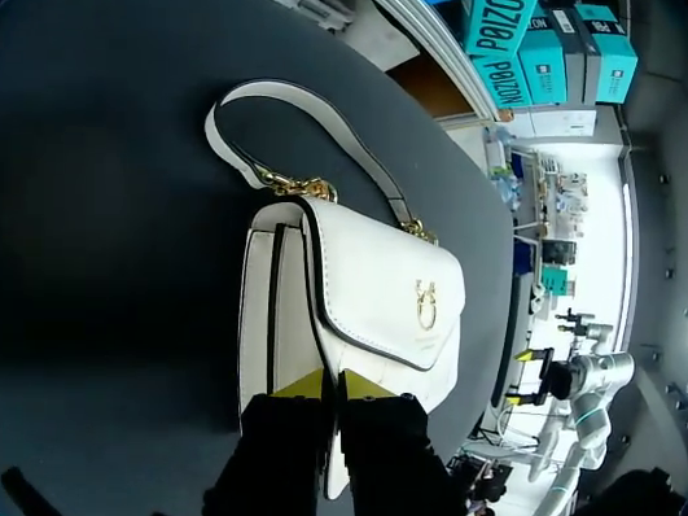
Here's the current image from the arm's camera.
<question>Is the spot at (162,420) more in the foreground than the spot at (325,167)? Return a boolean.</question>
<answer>True</answer>
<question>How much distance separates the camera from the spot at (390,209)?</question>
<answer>24.7 cm</answer>
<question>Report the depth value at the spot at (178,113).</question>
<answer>10.9 cm</answer>
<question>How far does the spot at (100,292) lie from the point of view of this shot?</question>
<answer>8.6 cm</answer>
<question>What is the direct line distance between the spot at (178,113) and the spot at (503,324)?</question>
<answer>94.4 cm</answer>
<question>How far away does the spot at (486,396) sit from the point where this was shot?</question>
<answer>70.9 cm</answer>
